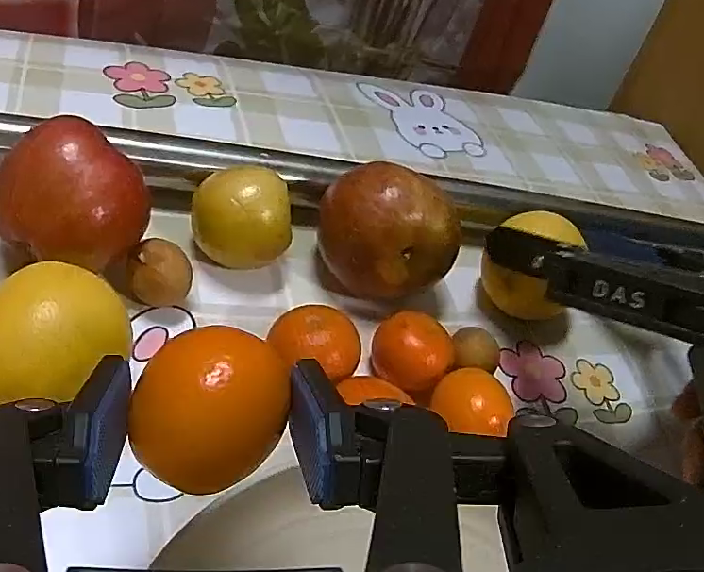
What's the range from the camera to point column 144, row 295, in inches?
10.4 inches.
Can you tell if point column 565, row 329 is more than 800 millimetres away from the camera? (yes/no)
no
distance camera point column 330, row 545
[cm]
Maybe 22.2 centimetres.
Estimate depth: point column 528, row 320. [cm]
About 35.2 centimetres from the camera.
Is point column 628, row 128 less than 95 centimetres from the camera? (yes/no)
yes
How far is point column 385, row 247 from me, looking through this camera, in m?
It's roughly 0.293 metres from the lens.
